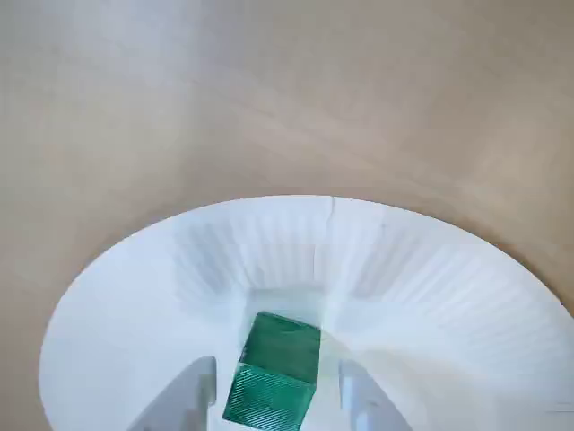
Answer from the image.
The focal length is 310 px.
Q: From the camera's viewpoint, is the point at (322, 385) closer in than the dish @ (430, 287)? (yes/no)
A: No
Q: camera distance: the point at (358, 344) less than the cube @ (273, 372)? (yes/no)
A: No
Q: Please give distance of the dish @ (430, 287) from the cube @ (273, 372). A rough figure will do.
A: Somewhere around 2 inches.
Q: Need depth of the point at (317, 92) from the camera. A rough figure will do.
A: Somewhere near 3 inches.
